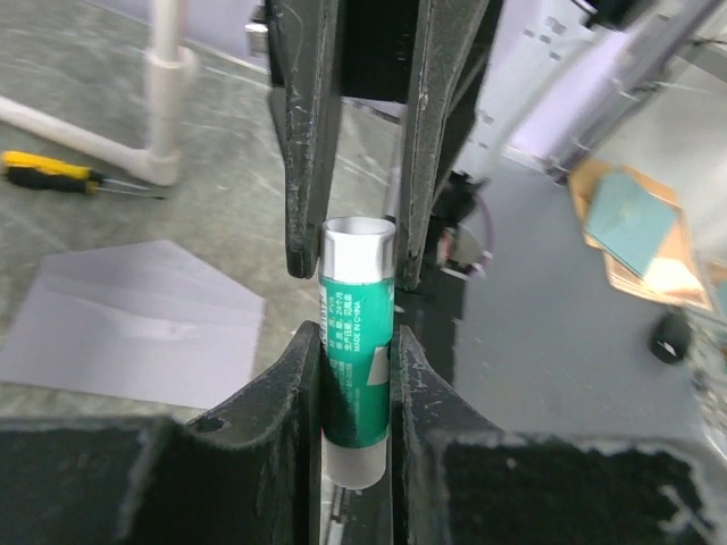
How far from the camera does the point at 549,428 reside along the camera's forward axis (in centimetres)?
58.0

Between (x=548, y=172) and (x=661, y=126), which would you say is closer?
(x=548, y=172)

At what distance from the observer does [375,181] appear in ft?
2.379

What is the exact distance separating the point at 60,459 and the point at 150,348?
1.624 ft

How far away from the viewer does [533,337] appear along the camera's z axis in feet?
2.136

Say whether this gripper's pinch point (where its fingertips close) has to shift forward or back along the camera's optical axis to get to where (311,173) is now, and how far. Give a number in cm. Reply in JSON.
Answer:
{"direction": "back", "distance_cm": 4.2}

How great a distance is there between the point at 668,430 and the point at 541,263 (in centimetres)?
28.4

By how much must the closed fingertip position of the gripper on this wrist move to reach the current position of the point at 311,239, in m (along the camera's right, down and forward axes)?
(-0.012, -0.026, -0.040)

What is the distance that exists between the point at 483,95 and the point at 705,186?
0.880 meters

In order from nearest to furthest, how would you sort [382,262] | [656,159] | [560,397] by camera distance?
[382,262] → [560,397] → [656,159]

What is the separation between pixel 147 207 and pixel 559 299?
0.565m

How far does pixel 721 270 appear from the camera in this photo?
1.281 m

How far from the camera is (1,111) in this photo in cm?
56.3

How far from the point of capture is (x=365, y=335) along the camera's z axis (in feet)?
0.388

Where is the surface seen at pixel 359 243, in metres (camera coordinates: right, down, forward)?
(-0.001, -0.007, 0.112)

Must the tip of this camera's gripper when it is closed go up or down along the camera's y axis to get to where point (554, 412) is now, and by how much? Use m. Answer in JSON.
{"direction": "down", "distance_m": 0.156}

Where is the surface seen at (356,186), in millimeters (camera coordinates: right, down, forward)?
(-10, -123, 704)

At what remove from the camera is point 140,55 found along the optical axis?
71.2cm

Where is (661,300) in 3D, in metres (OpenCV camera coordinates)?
(0.488, 0.045, 0.777)

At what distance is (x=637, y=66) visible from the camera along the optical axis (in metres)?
0.714

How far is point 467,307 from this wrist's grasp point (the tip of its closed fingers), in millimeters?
512

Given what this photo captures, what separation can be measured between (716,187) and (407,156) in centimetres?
128.7

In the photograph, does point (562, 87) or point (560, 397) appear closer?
point (560, 397)

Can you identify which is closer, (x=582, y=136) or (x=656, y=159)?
(x=582, y=136)

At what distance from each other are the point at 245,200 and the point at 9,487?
618mm

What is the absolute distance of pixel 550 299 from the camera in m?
0.702

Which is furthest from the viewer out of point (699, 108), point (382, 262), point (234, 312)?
point (699, 108)
